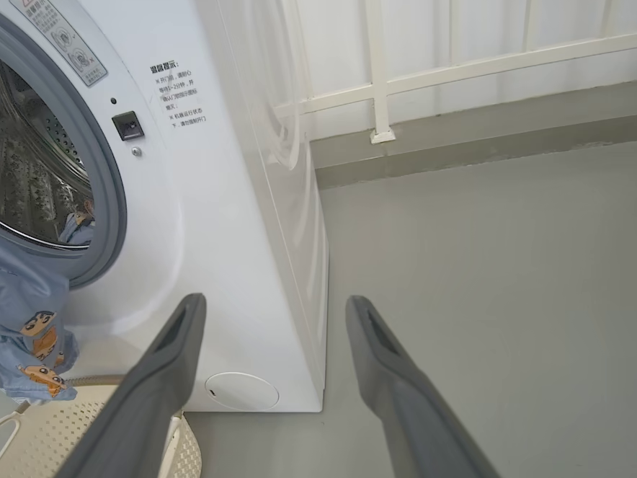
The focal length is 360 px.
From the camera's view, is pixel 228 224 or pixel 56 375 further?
pixel 56 375

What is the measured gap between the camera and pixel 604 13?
90.2 centimetres

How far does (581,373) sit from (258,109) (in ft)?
1.754

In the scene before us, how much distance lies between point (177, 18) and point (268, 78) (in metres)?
0.172

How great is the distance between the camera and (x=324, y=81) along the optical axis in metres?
0.999

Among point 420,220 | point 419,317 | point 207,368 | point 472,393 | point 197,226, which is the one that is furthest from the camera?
point 420,220

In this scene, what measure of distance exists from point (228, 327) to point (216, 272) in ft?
0.276

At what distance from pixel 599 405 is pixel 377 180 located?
2.317 ft

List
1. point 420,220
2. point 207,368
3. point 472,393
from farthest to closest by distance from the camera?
1. point 420,220
2. point 472,393
3. point 207,368

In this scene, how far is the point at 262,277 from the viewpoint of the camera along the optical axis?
0.346 metres

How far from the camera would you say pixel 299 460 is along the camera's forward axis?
0.467 metres

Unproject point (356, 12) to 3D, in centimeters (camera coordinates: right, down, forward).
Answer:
(9.6, -56.8, 90.3)

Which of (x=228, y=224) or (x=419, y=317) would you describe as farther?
(x=419, y=317)

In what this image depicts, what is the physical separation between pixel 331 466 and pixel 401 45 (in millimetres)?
963

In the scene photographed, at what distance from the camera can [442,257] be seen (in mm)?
734

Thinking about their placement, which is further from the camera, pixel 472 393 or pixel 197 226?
pixel 472 393

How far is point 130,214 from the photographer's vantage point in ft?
1.087

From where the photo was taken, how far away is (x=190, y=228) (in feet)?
1.026

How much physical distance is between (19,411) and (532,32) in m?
1.318

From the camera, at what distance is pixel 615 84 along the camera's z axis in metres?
1.066

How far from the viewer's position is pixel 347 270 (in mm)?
758

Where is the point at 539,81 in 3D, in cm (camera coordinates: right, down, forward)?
(61.8, -44.1, 106.7)

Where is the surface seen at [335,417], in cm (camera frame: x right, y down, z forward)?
(2.6, 25.8, 50.7)
